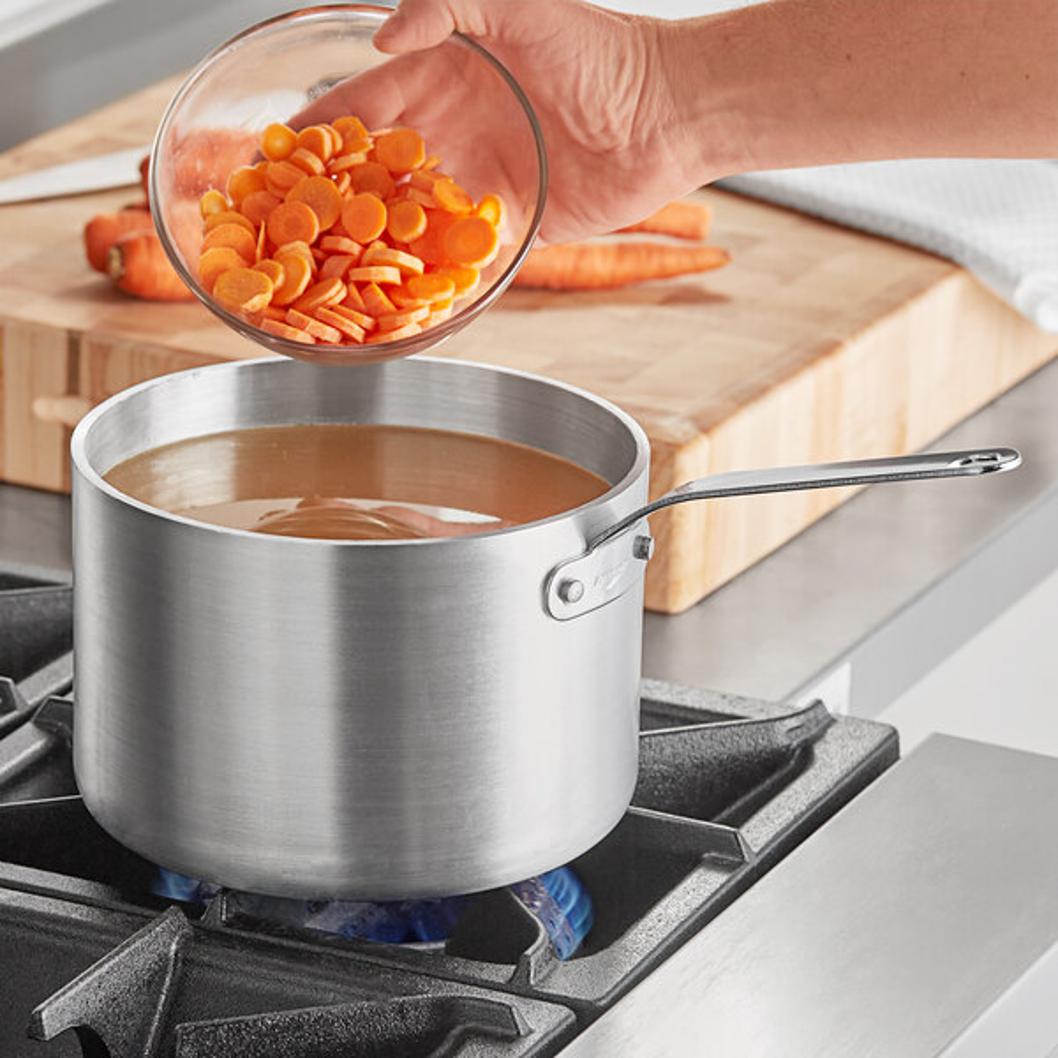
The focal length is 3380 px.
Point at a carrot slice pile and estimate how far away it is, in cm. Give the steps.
Location: (344, 235)
Edge pixels: (203, 235), (496, 235)
Size in the image = 496 - 203 = 293 px
True size ≈ 11.4 cm
Depth = focal length × true size / size in the image = 3380 × 11.4 / 293 = 131.5 cm
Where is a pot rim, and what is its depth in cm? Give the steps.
Location: (309, 540)
Edge pixels: (71, 455), (648, 461)
Size in the image = √((648 - 71)² + (461 - 455)²) = 577 px
True size ≈ 19.6 cm
Depth = focal length × true size / size in the image = 3380 × 19.6 / 577 = 114.8 cm
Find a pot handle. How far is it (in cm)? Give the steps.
Location: (630, 551)
Edge pixels: (549, 575), (1014, 448)
Size in the image = √((1014 - 549)² + (575 - 448)²) = 482 px
True size ≈ 16.0 cm
Depth = focal length × true size / size in the image = 3380 × 16.0 / 482 = 112.2 cm
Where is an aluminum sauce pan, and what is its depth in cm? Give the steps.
Location: (353, 655)
Edge pixels: (78, 623), (633, 681)
Size in the image = √((633 - 78)² + (681 - 623)²) = 558 px
True size ≈ 18.6 cm
Depth = focal length × true size / size in the image = 3380 × 18.6 / 558 = 112.7 cm
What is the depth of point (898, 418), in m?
1.827
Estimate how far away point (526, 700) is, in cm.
112.6
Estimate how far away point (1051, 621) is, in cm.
182.7
